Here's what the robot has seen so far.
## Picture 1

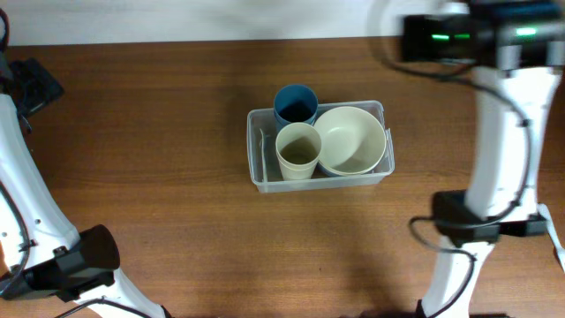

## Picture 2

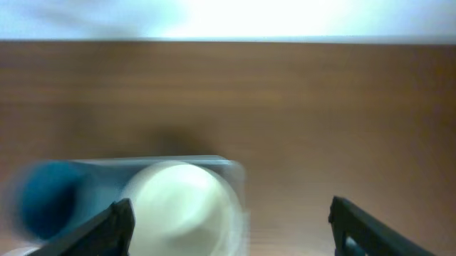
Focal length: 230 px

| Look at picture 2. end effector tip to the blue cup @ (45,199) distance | 0.304m |
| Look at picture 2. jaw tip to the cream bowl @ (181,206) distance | 0.356m |
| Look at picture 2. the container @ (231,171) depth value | 0.451m |
